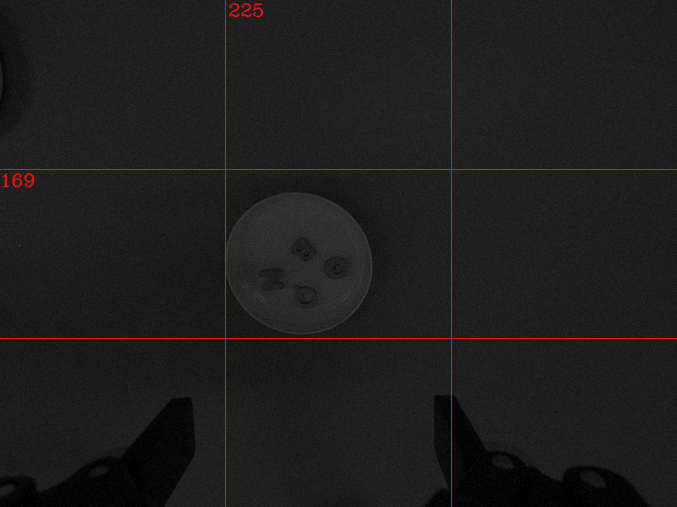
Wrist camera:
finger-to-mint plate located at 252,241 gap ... 16.6 inches.
